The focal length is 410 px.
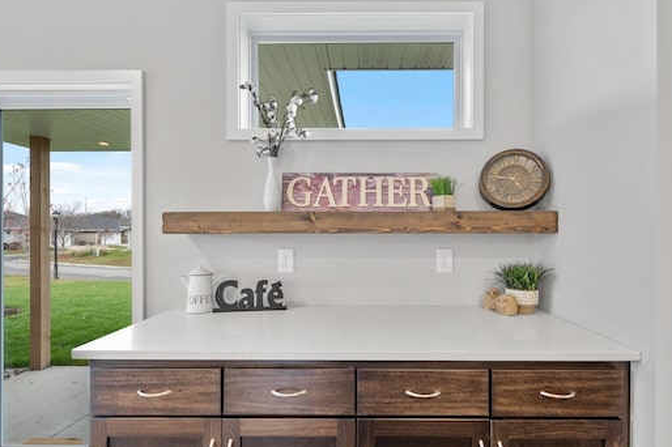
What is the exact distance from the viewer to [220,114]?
6.74 feet

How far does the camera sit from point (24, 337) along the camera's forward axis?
90.2 inches

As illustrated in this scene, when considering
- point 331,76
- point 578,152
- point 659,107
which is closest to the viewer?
point 659,107

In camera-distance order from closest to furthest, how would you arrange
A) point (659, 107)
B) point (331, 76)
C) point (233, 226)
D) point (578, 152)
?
1. point (659, 107)
2. point (578, 152)
3. point (233, 226)
4. point (331, 76)

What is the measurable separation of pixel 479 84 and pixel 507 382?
1.40 m

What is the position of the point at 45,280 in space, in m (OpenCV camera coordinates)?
(-1.56, 0.31, 2.30)

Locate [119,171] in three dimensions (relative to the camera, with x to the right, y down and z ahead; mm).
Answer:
(-1153, -275, 2269)

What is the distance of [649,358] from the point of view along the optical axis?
1137 mm

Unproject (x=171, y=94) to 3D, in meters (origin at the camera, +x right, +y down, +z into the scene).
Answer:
(-0.80, -0.63, 2.06)

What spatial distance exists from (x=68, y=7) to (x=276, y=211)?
56.3 inches

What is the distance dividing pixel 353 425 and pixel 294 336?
359 mm

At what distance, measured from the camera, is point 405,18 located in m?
2.08

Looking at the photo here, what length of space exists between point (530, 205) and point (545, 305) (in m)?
0.47

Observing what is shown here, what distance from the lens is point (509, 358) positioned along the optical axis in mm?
1238

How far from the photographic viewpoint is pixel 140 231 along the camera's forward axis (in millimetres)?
2039

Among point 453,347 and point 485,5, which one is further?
point 485,5

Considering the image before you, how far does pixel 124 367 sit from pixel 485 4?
2.18m

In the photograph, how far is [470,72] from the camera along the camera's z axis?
2.03 meters

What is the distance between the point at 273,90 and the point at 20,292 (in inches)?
68.3

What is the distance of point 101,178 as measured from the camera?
227 centimetres

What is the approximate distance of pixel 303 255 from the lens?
6.66 ft

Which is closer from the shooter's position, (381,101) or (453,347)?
(453,347)

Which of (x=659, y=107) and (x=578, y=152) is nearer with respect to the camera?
(x=659, y=107)
